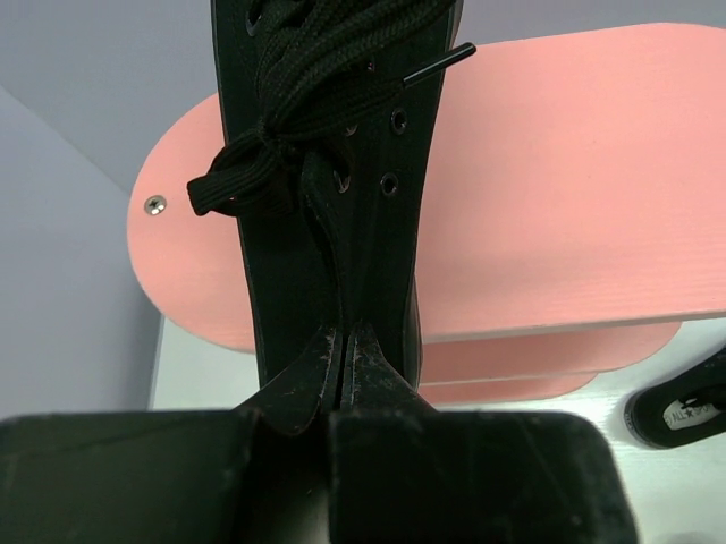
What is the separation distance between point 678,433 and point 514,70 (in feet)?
1.390

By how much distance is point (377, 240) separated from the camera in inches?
6.16

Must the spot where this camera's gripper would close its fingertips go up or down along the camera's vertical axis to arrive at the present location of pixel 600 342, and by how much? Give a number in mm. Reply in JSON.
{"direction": "down", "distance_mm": 36}

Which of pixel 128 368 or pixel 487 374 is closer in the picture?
pixel 487 374

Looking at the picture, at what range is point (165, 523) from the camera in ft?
0.095

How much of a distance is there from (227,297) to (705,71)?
29.3 cm

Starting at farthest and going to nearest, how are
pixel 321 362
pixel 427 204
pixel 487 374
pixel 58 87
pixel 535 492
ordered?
1. pixel 58 87
2. pixel 487 374
3. pixel 427 204
4. pixel 321 362
5. pixel 535 492

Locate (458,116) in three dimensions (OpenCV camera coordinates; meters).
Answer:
(0.054, -0.094, 0.256)

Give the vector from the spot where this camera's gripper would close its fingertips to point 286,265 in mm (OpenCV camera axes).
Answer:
(-22, -21, 3)

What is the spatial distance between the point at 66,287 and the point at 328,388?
0.532 m

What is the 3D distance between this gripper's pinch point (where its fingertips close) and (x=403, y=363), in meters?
0.032

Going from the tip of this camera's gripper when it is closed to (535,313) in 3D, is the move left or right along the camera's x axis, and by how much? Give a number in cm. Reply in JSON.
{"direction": "right", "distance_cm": 8.6}

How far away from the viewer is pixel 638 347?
0.354 meters

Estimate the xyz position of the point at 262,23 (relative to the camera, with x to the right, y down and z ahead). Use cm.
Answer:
(-3.2, -7.9, 13.5)

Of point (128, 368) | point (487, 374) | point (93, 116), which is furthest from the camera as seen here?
point (128, 368)

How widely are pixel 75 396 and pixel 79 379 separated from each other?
0.063 ft

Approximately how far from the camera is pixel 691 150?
9.11 inches

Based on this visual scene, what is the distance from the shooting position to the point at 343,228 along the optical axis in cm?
14.3

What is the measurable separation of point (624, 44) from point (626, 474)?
17.59 inches

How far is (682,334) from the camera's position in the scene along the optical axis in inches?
21.23

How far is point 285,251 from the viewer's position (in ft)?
0.497

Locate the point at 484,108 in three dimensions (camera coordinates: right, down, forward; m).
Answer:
(0.069, -0.099, 0.256)

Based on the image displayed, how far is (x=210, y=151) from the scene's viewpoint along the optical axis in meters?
0.264

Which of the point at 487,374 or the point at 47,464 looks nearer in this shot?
the point at 47,464

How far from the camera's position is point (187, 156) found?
26.4 centimetres

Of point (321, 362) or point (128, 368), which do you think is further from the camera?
point (128, 368)

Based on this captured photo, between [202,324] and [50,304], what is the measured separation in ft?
1.194
